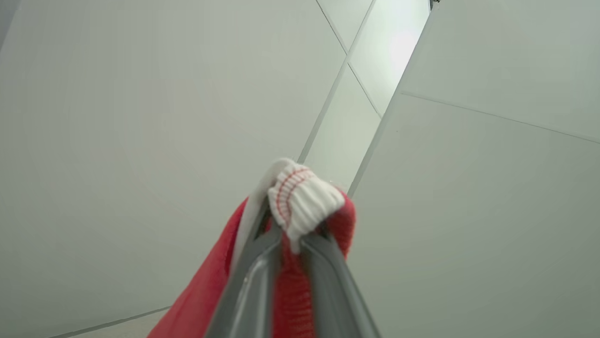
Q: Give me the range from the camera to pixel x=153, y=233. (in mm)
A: 775
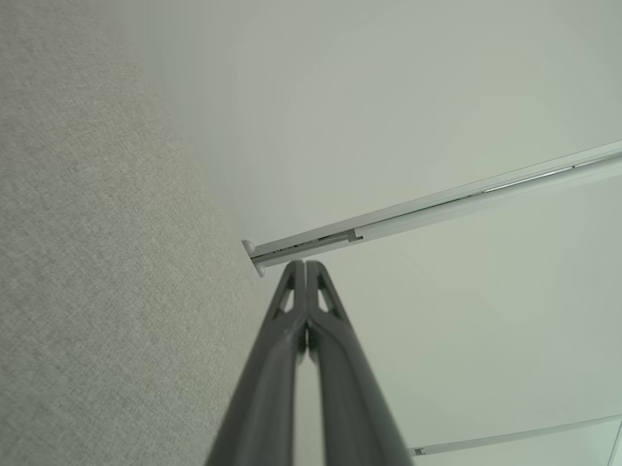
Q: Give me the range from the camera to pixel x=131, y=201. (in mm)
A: 232
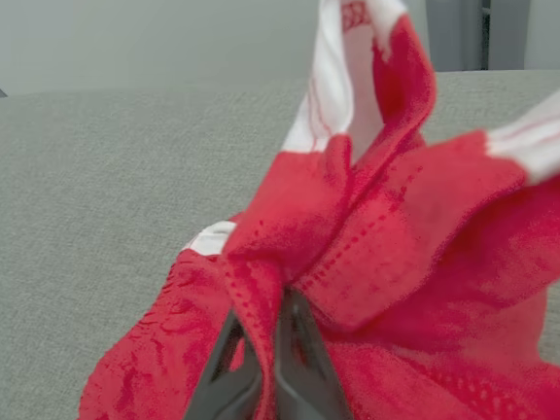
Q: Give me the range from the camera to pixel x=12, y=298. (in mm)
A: 302
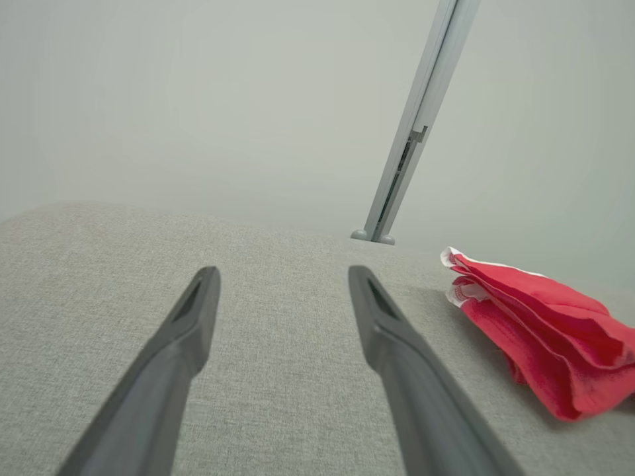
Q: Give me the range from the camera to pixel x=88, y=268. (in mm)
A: 281
